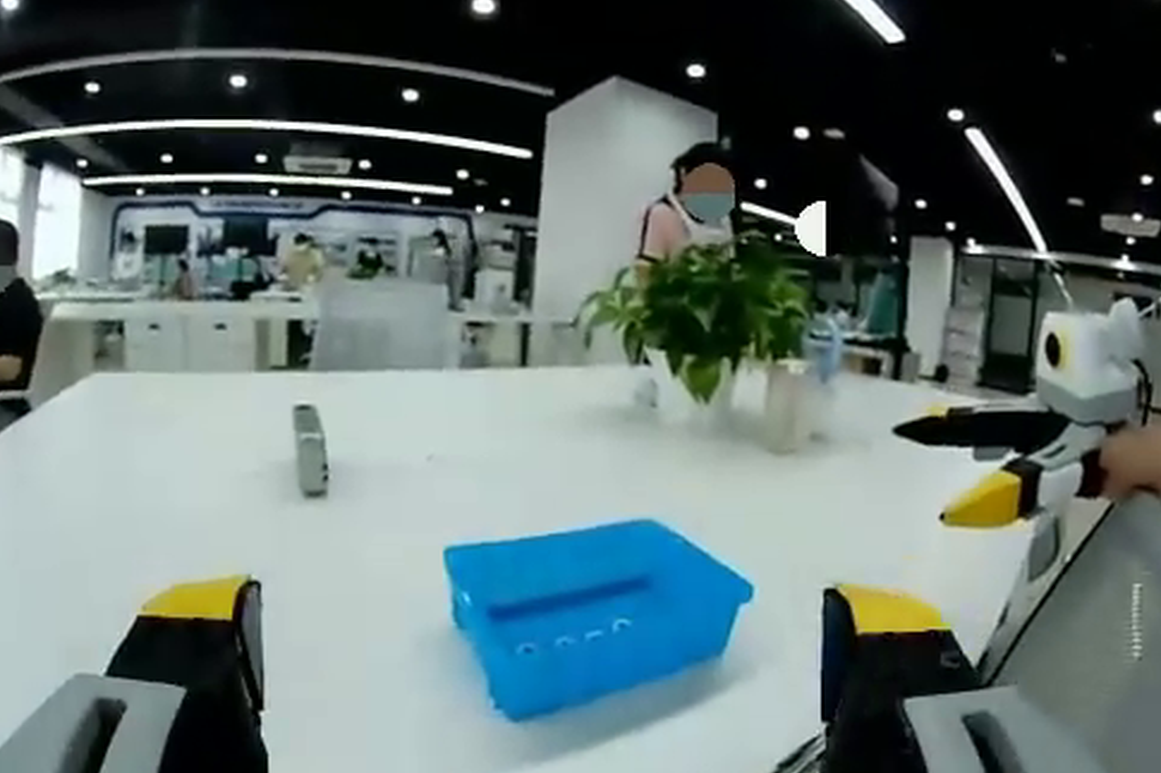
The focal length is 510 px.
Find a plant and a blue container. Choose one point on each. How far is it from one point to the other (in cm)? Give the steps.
Plant: at (719, 307), depth ~ 73.0 cm
Blue container: at (575, 618), depth ~ 31.3 cm
Offset across the image ~ 34.2 cm
Depth offset = 73.0 - 31.3 = 41.7 cm
Total distance = sqrt(offset across the image**2 + depth offset**2) = sqrt(34.2**2 + 41.7**2) = 53.9 cm
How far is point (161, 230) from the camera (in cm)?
388.1
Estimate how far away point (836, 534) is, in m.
0.435
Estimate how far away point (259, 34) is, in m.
2.614
